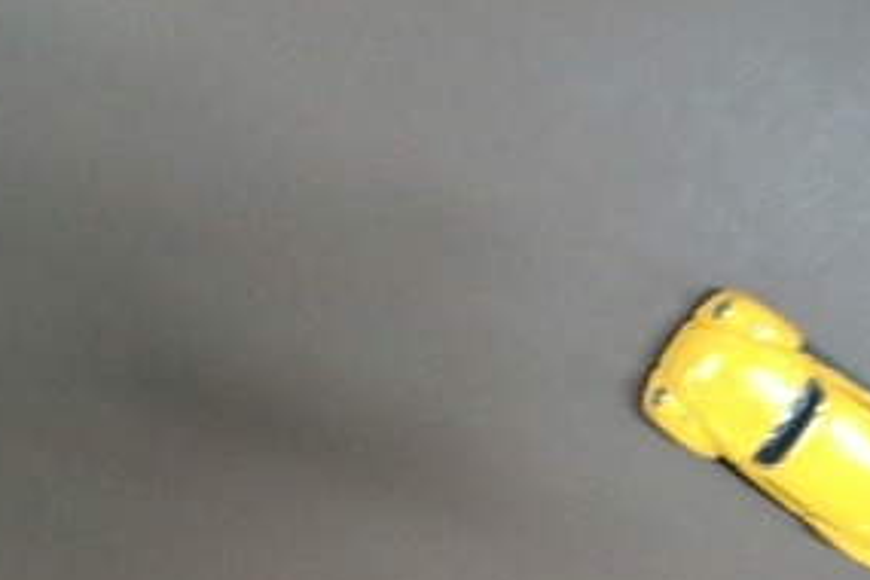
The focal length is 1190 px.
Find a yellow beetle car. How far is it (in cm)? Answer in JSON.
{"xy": [743, 395], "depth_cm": 33.5}
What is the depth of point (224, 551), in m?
0.360
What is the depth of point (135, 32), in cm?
33.2
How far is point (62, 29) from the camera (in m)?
0.331
